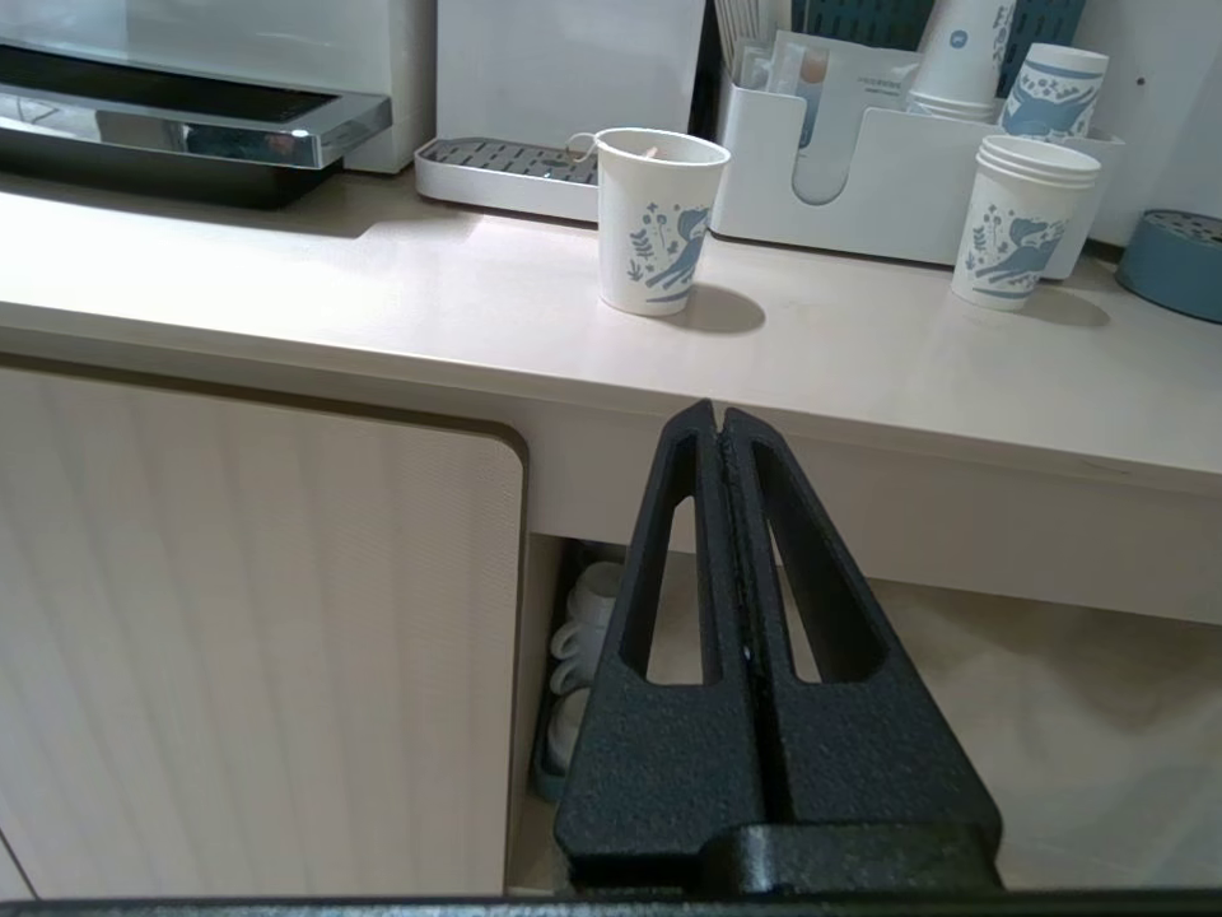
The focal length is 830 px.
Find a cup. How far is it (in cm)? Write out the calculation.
Position in the image: (1034, 176)
Opposite edges: (1001, 309), (1043, 142)
Size in the image = sqrt((1043 - 1001)^2 + (309 - 142)^2) = 172 px
Physical size: about 11.3 cm
Depth = focal length * physical size / size in the image = 830 * 11.3 / 172 = 54.5 cm
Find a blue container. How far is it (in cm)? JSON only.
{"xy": [1214, 269], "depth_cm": 59.4}
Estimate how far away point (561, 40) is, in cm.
61.2
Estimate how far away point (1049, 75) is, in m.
0.568
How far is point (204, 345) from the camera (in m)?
0.406
